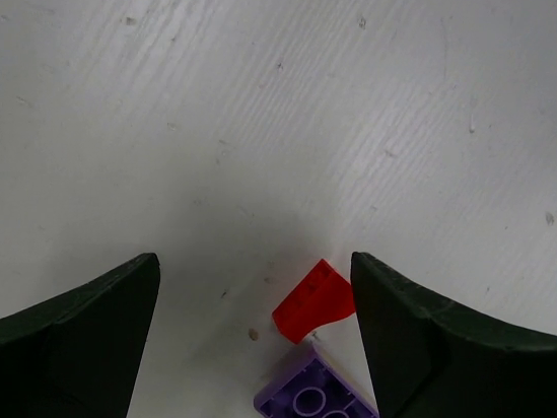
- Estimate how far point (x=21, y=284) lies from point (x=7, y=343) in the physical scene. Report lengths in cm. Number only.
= 8.9
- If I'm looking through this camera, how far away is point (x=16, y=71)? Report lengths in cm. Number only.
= 12.7
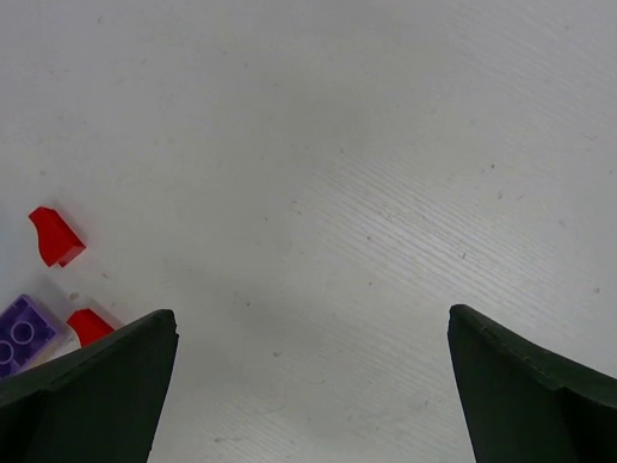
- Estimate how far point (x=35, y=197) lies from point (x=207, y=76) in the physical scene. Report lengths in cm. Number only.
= 13.0
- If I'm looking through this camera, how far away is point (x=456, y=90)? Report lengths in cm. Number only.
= 29.8
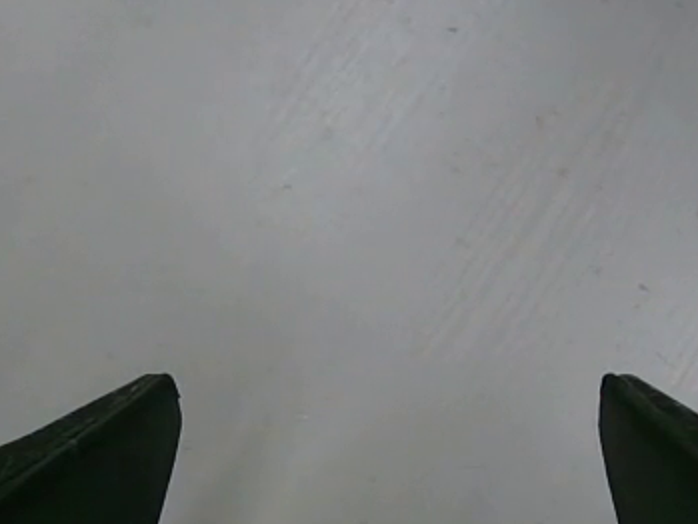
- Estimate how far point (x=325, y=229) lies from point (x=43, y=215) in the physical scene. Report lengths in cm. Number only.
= 9.6
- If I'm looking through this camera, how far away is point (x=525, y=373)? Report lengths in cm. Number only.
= 27.5
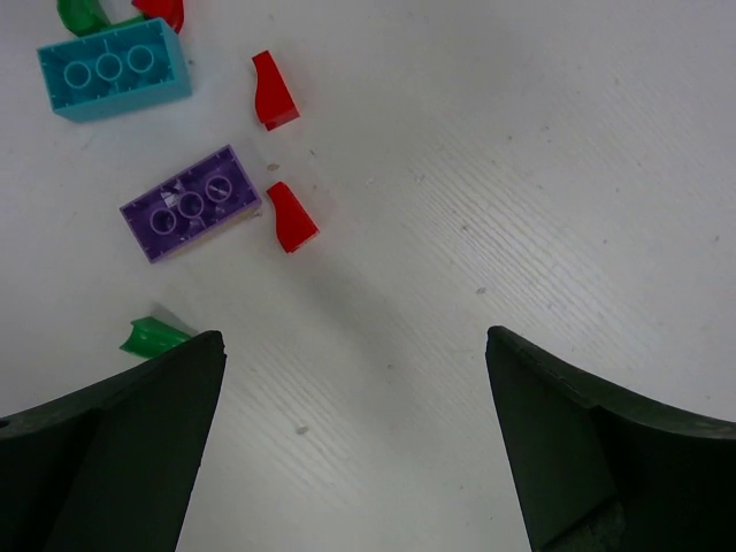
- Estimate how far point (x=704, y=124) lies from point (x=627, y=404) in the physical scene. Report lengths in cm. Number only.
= 22.9
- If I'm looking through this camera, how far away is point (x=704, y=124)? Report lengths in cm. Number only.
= 23.9
